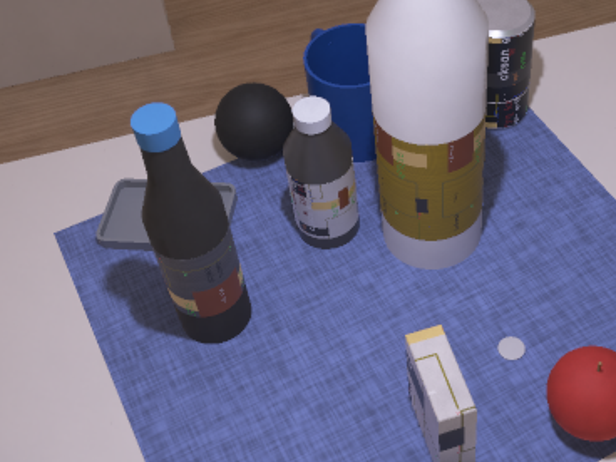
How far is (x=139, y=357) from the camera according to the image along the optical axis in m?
0.82

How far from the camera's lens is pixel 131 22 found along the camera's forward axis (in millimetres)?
2316

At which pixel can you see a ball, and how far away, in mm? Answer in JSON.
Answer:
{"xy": [253, 121], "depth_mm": 889}

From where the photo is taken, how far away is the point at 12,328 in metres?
0.85

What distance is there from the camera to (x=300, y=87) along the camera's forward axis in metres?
2.27

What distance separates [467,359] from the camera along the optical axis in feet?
2.56

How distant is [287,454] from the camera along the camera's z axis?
0.75 metres

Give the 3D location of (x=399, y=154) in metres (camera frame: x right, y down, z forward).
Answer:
(0.070, -0.058, 0.741)

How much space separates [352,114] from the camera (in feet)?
2.89

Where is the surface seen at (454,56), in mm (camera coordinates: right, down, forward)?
(100, -120, 659)

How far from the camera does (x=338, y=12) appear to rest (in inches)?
95.91
